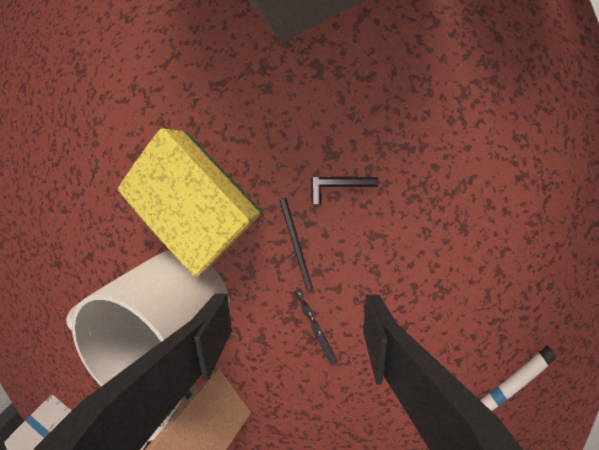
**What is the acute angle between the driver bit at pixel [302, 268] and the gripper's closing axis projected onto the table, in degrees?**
74

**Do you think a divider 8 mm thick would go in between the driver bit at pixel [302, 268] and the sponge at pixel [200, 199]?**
Yes.

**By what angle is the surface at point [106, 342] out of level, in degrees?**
90

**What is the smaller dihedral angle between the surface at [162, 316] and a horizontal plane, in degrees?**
90

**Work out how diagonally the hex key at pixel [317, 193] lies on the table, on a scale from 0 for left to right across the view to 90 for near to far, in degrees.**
2

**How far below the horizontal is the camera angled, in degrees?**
77

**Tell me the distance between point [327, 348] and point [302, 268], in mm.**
73

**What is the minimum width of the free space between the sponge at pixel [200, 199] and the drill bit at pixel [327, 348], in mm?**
60

